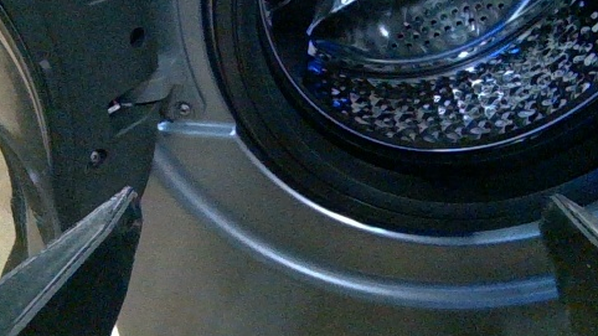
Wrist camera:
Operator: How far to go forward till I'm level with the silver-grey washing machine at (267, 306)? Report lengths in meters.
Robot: 0.23
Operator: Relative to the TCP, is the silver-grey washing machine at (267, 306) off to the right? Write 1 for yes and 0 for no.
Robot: 0
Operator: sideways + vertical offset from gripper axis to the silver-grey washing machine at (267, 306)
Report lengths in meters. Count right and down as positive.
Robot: -0.03, 0.32
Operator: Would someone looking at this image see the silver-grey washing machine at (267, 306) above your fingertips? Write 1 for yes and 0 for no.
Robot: 0
